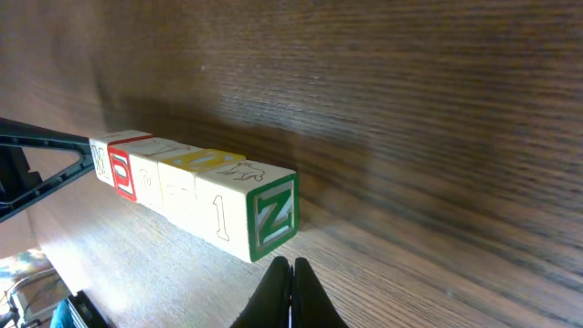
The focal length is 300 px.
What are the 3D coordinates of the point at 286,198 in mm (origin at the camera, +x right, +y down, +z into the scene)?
(-2, 14, 120)

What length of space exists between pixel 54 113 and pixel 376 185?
397 mm

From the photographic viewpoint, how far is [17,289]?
74.97 inches

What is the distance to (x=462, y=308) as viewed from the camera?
0.312ft

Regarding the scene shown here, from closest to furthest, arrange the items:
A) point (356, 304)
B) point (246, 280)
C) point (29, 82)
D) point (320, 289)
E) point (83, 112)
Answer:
point (320, 289)
point (356, 304)
point (246, 280)
point (83, 112)
point (29, 82)

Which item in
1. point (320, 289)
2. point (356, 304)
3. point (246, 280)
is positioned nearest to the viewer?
point (320, 289)

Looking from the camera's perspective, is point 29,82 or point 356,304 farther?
point 29,82

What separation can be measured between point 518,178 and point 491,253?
24mm

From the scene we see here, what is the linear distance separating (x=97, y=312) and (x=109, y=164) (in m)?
0.406

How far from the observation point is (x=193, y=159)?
0.141 m

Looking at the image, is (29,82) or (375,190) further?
(29,82)

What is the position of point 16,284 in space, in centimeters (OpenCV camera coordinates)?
(-181.0, 79.5, 192.6)

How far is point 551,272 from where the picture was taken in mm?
78

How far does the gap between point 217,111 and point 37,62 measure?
332 mm

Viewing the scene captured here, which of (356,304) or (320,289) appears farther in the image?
(356,304)

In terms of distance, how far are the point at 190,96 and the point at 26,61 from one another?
1.175ft

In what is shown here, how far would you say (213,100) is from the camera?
5.92 inches

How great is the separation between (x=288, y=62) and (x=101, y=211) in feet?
0.974

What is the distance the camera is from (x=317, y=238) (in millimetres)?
127

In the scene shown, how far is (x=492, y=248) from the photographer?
0.281 feet

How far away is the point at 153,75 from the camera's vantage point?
0.182 m

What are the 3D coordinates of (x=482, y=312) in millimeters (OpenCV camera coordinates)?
(59, 46, 91)

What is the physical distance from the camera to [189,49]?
15.3cm
